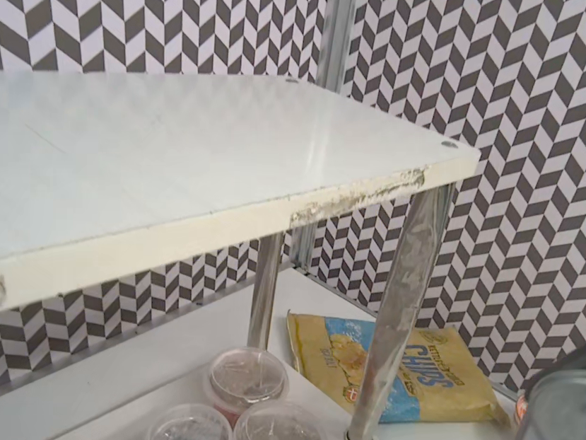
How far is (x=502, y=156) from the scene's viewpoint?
68.8 centimetres

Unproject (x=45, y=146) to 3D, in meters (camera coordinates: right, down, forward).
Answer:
(-0.107, -0.027, 0.216)

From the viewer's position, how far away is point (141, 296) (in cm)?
66.3

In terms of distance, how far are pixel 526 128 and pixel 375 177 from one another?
0.495 metres

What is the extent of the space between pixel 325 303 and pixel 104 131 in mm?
584

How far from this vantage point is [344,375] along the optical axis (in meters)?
0.592

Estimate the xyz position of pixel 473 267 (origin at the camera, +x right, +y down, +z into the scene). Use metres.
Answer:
(0.283, 0.075, 0.737)

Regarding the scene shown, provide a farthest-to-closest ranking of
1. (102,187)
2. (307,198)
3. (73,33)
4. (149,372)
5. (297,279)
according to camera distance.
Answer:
(297,279) > (149,372) > (73,33) > (307,198) > (102,187)

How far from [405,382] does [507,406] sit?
0.529 feet

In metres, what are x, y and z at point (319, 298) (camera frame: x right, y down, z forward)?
(0.049, 0.131, 0.799)

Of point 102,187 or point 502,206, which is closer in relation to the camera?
point 102,187

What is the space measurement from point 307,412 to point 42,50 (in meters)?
0.405

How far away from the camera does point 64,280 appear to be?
5.99 inches

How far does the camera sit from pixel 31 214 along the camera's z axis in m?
0.161

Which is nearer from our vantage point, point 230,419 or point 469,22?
point 230,419

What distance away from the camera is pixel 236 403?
1.320 feet

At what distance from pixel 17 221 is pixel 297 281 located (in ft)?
2.276

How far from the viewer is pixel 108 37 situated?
0.538m

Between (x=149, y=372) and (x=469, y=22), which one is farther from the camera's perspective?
(x=469, y=22)

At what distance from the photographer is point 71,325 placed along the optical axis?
58.8 cm

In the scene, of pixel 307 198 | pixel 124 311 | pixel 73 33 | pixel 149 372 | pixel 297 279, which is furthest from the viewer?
pixel 297 279

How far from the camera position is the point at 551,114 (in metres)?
0.641

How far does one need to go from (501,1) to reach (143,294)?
596 mm
